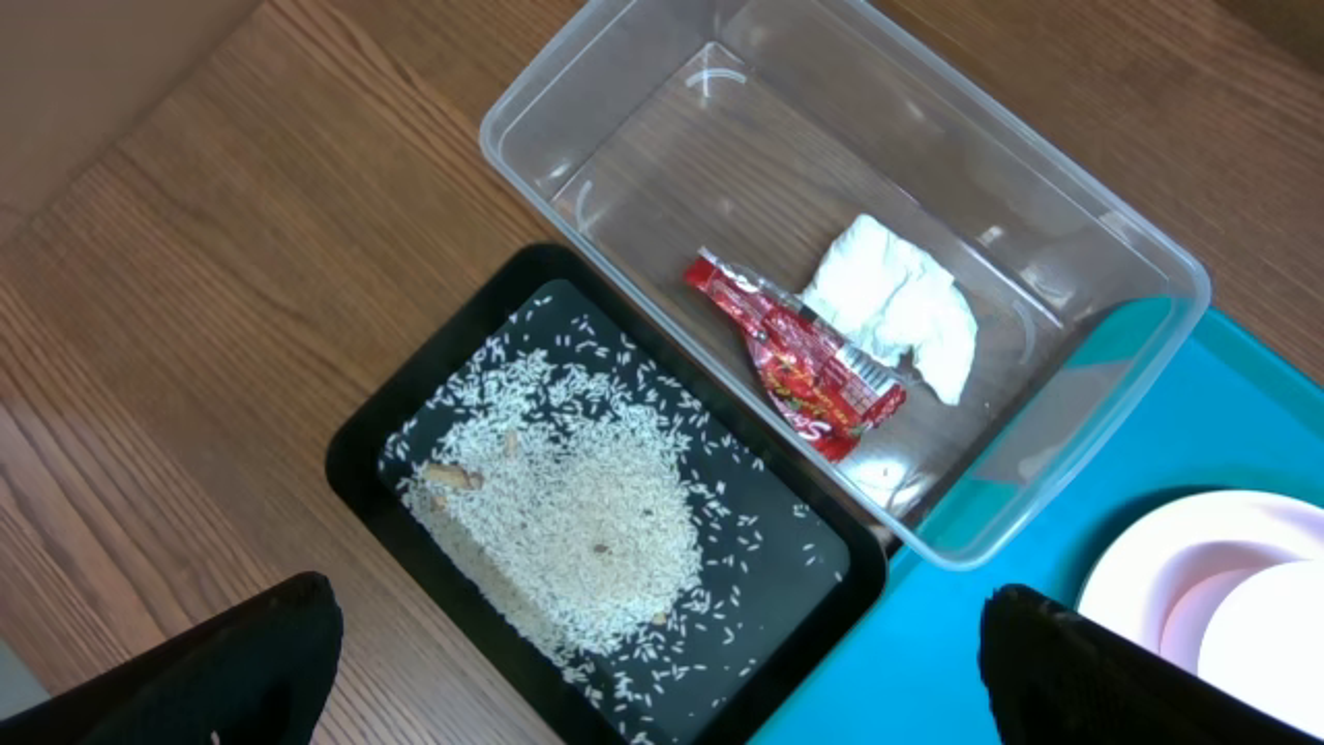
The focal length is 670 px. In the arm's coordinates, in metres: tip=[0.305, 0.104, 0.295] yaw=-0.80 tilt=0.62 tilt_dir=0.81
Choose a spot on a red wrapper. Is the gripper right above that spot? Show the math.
Red wrapper: at (834, 392)
Going straight down, the gripper lands at: (677, 519)
Error right in the image ≈ 0.085 m
Error up in the image ≈ 0.070 m
Image right, in the arm's axes = (cos(yaw), sin(yaw)) = (cos(-0.80), sin(-0.80)) = (0.697, -0.717)
Image up, in the arm's axes = (-sin(yaw), cos(yaw)) = (0.717, 0.697)
Move = error right × image right + error up × image up = 0.085 × (0.697, -0.717) + 0.070 × (0.717, 0.697) = (0.109, -0.012) m
Target = tip + move = (0.305, 0.104) + (0.109, -0.012) = (0.414, 0.092) m
Distance to move = √(0.109² + (-0.012)²) = 0.110 m
Lined up (within 0.02 m)? 0.110 ≥ 0.02, so no
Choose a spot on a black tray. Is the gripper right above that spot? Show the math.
Black tray: at (811, 630)
Going straight down, the gripper lands at: (677, 519)
Error right in the image ≈ 0.076 m
Error up in the image ≈ -0.060 m
Image right, in the arm's axes = (cos(yaw), sin(yaw)) = (cos(-0.80), sin(-0.80)) = (0.697, -0.717)
Image up, in the arm's axes = (-sin(yaw), cos(yaw)) = (0.717, 0.697)
Move = error right × image right + error up × image up = 0.076 × (0.697, -0.717) + (-0.060) × (0.717, 0.697) = (0.010, -0.096) m
Target = tip + move = (0.305, 0.104) + (0.010, -0.096) = (0.315, 0.008) m
Distance to move = √(0.010² + (-0.096)²) = 0.097 m
Lined up (within 0.02 m)? 0.097 ≥ 0.02, so no
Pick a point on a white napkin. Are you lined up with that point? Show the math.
White napkin: at (880, 292)
Going straight down, the gripper lands at: (677, 519)
Error right in the image ≈ 0.112 m
Error up in the image ≈ 0.125 m
Image right, in the arm's axes = (cos(yaw), sin(yaw)) = (cos(-0.80), sin(-0.80)) = (0.697, -0.717)
Image up, in the arm's axes = (-sin(yaw), cos(yaw)) = (0.717, 0.697)
Move = error right × image right + error up × image up = 0.112 × (0.697, -0.717) + 0.125 × (0.717, 0.697) = (0.168, 0.007) m
Target = tip + move = (0.305, 0.104) + (0.168, 0.007) = (0.473, 0.111) m
Distance to move = √(0.168² + 0.007²) = 0.168 m
Lined up (within 0.02 m)? 0.168 ≥ 0.02, so no
